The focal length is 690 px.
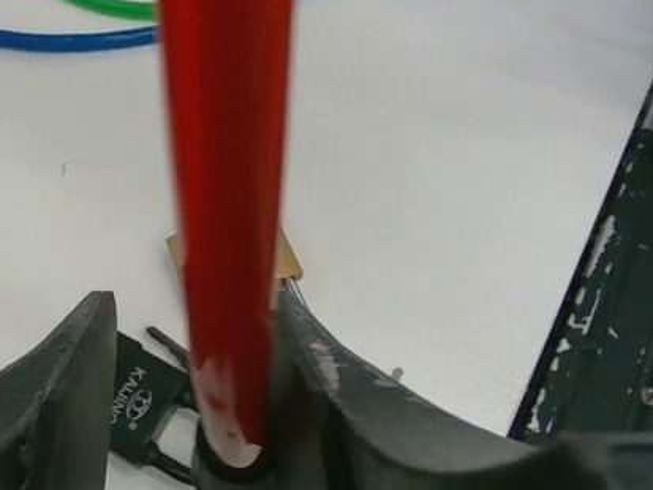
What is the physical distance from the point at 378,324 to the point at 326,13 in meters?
0.253

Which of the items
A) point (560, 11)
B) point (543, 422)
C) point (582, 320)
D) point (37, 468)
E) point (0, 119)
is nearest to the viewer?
point (37, 468)

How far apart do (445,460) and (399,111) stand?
0.426 m

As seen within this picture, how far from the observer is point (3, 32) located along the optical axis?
0.475 meters

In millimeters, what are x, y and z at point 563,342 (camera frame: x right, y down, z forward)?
(125, 52, 401)

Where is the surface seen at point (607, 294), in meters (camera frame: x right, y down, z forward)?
(0.154, 0.027, 0.419)

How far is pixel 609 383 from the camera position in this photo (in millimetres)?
391

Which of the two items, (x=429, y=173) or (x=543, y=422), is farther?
(x=429, y=173)

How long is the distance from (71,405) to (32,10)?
0.504m

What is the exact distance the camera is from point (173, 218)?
0.419 m

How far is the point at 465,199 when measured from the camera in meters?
0.444

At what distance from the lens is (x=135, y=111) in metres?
0.459

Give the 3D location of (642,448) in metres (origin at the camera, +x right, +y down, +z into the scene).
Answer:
(0.016, 0.010, 0.038)

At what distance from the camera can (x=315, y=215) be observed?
429mm

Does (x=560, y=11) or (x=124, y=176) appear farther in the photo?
(x=560, y=11)

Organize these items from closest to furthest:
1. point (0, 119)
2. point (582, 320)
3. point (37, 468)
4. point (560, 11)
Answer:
point (37, 468) → point (582, 320) → point (0, 119) → point (560, 11)

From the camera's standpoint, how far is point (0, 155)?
1.416ft

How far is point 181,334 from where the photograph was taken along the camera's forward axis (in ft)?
1.253

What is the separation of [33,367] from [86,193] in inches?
13.84

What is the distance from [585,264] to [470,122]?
117 mm

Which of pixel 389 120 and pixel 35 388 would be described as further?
pixel 389 120

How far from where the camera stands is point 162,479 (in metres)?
0.341

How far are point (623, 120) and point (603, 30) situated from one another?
8.4cm
